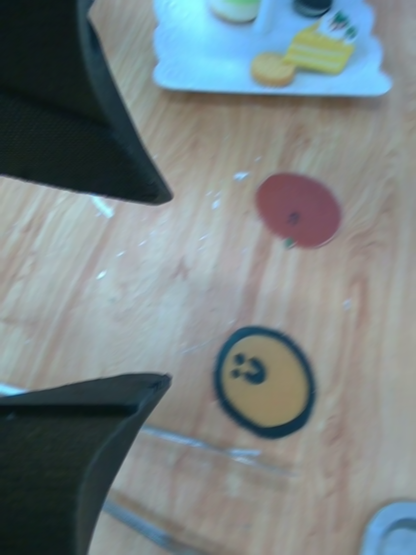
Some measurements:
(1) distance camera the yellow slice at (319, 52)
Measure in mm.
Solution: around 406 millimeters
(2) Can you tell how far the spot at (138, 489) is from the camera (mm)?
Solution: around 263 millimeters
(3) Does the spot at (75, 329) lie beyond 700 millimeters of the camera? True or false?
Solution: false
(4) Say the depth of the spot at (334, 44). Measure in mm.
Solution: around 402 millimeters
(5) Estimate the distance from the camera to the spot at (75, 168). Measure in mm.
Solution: around 110 millimeters
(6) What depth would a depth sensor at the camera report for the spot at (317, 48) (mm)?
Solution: around 403 millimeters
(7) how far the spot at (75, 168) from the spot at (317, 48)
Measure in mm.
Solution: around 390 millimeters
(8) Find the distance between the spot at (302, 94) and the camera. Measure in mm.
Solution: around 402 millimeters
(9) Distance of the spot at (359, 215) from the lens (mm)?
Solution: around 367 millimeters
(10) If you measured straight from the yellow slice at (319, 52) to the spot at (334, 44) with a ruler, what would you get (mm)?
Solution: around 17 millimeters
